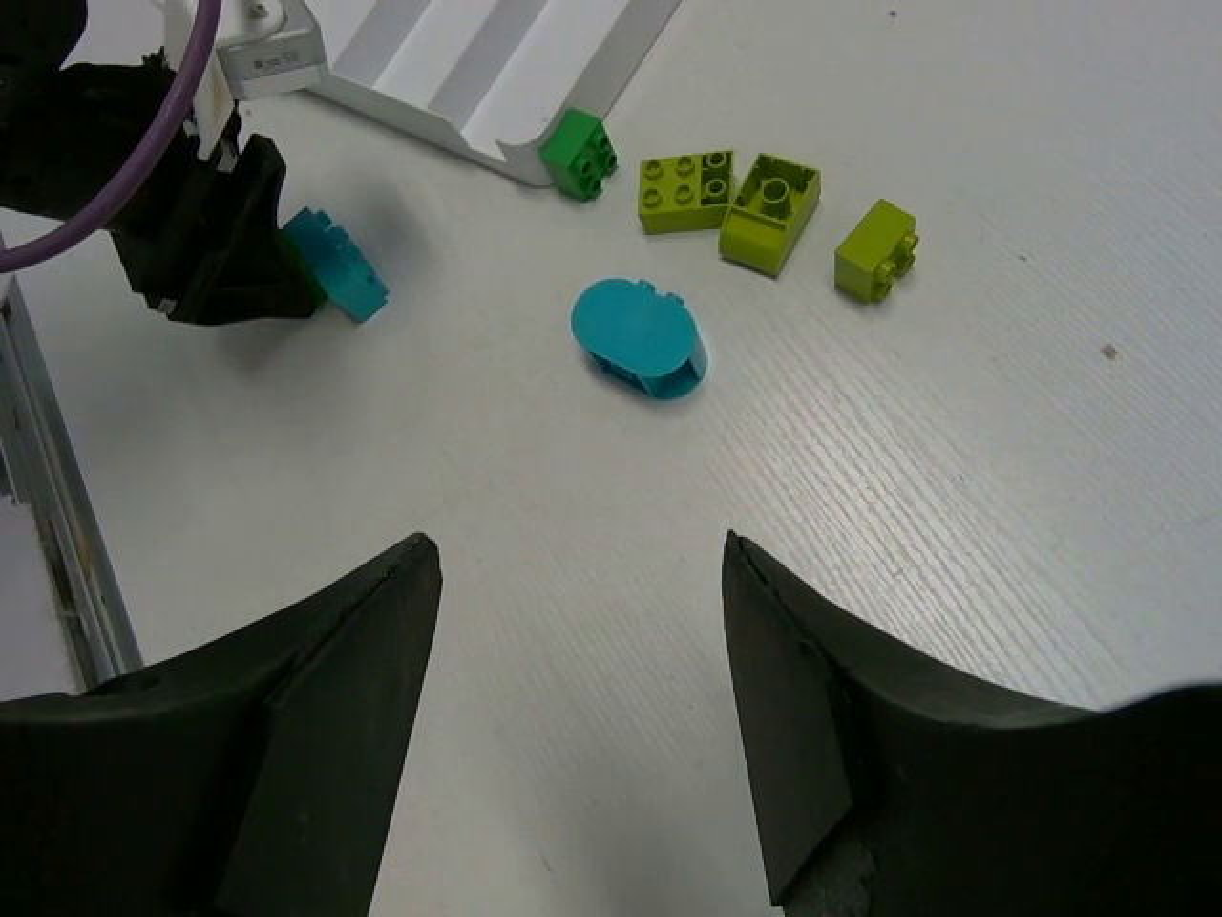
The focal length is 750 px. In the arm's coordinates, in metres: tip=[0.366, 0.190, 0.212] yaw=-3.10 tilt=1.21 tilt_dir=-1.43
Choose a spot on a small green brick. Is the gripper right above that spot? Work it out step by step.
Small green brick: pixel (875, 256)
Spot straight below the gripper: (712, 638)
Error right in the picture ≈ 0.082 m
Error up in the picture ≈ 0.157 m
Picture right, in the arm's axes = (cos(yaw), sin(yaw)) = (cos(-3.10), sin(-3.10)) = (-0.999, -0.042)
Picture up, in the arm's axes = (-sin(yaw), cos(yaw)) = (0.042, -0.999)
Move = error right × picture right + error up × picture up = 0.082 × (-0.999, -0.042) + 0.157 × (0.042, -0.999) = (-0.075, -0.160) m
New position = tip + move = (0.366, 0.190) + (-0.075, -0.160) = (0.291, 0.030) m
Length of the move = √((-0.075)² + (-0.160)²) = 0.177 m
Lined up (within 0.02 m)? 0.177 ≥ 0.02, so no
